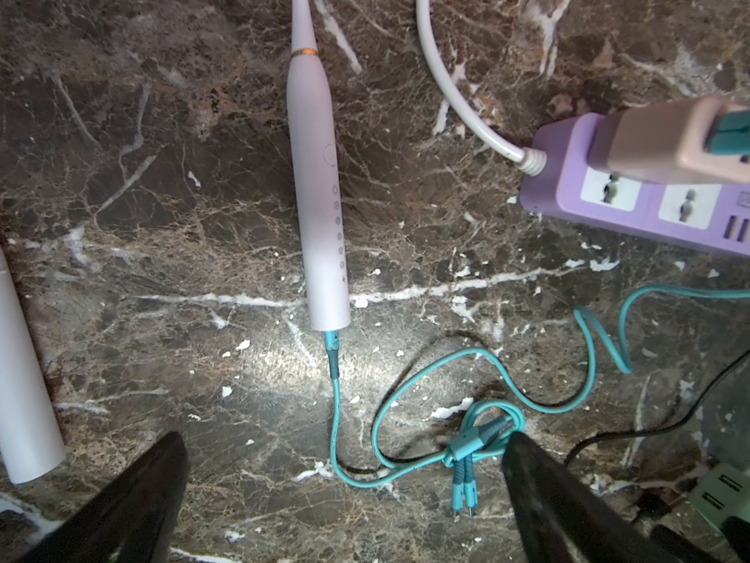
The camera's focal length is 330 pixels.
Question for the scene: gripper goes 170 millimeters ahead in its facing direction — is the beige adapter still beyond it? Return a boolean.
false

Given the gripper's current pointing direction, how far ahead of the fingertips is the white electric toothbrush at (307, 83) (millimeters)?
122

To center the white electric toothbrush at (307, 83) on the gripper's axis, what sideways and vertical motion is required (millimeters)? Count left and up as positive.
[17, 90]

